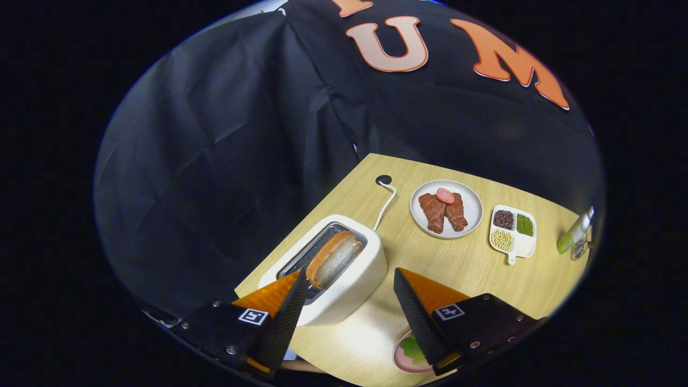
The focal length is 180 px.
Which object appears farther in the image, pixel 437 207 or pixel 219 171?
pixel 219 171

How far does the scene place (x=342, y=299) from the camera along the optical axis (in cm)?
21.2

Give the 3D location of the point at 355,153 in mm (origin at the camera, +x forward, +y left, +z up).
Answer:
(1006, -34, 319)

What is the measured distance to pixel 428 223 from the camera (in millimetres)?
403

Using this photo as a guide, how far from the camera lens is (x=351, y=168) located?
3.455 feet

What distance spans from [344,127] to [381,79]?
1.290ft

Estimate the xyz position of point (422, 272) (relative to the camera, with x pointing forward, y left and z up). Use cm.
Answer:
(33.1, -15.9, -18.0)

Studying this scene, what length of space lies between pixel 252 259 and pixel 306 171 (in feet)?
2.051

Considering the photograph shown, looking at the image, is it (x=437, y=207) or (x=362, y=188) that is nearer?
(x=437, y=207)

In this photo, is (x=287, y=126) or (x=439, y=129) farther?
(x=287, y=126)

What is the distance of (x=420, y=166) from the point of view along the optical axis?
0.582 meters

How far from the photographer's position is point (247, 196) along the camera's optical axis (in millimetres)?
696

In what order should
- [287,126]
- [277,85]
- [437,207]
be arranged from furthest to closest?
[287,126], [277,85], [437,207]

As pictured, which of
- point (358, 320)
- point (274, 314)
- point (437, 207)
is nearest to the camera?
point (274, 314)

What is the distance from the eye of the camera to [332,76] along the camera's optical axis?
2.122ft

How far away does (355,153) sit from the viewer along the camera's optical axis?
101.4cm

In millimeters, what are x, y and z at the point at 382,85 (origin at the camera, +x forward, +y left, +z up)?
(579, -141, 552)

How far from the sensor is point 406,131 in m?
0.711

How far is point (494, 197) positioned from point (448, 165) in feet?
1.032

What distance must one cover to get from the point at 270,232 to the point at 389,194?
0.648 metres

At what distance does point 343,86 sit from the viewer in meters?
0.691

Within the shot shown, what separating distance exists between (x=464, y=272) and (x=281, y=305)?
1.237ft

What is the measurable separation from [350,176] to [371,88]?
1.590 feet
